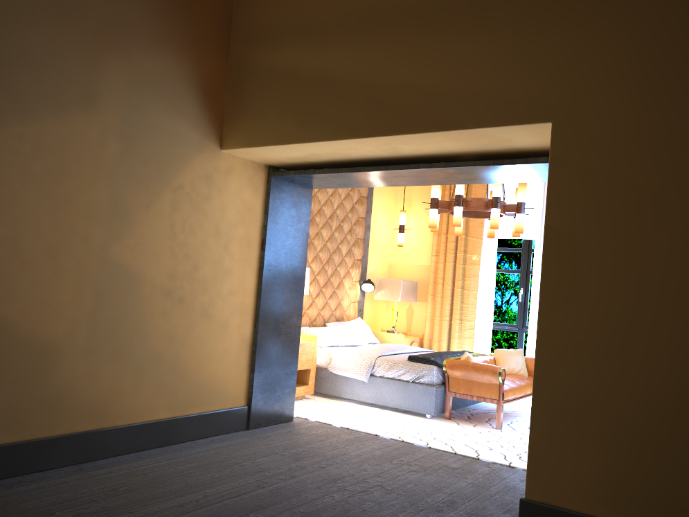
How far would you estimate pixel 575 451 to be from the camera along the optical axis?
10.1ft

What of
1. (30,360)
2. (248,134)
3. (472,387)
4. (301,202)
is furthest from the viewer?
(472,387)

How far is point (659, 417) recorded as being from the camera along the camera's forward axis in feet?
9.52

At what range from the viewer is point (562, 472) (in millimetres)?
3117

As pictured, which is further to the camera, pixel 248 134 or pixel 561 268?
pixel 248 134

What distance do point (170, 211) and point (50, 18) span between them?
1.38 meters

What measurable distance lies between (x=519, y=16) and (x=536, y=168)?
0.98m

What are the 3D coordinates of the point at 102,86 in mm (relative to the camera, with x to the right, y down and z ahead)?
(-1508, -1073, 3851)

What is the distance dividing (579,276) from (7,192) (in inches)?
122

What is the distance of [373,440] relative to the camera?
504 cm

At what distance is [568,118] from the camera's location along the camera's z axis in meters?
3.27

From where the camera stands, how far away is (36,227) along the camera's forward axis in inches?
139

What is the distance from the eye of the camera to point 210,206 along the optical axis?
15.2 ft

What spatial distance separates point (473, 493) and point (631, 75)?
2.59 metres

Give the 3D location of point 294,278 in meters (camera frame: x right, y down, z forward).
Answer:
(-0.44, 0.18, 5.45)

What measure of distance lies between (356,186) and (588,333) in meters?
2.65

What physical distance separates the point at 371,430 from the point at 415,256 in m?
4.11

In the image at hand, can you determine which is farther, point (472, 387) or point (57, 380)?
point (472, 387)

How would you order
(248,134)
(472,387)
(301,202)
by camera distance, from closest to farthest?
(248,134)
(301,202)
(472,387)

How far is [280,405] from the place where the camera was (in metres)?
5.35

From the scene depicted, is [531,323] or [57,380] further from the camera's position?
[531,323]

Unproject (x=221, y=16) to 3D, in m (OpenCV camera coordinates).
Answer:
(-0.92, -1.82, 4.67)

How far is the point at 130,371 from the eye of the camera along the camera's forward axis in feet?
13.4
